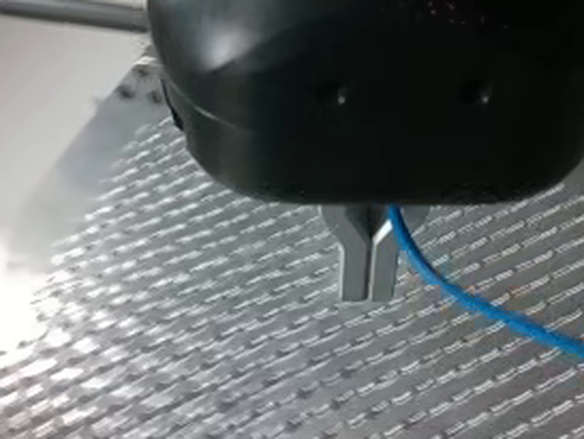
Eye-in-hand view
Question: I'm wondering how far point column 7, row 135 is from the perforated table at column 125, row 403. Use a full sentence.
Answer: The estimated distance from point column 7, row 135 to the perforated table at column 125, row 403 is 30.9 cm.

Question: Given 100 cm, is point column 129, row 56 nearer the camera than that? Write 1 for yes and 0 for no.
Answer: 1

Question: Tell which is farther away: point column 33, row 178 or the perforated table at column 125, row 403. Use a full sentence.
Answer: Comparing the perforated table at column 125, row 403 and point column 33, row 178, the more distant object is point column 33, row 178.

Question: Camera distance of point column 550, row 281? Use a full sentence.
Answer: Point column 550, row 281 is at a depth of 38.1 cm.

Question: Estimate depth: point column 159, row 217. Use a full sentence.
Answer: In camera coordinates, point column 159, row 217 has a depth of 46.2 cm.

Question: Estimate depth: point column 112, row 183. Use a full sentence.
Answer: Point column 112, row 183 is at a depth of 49.1 cm.

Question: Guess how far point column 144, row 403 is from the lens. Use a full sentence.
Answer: Point column 144, row 403 has a depth from the camera of 36.7 cm.

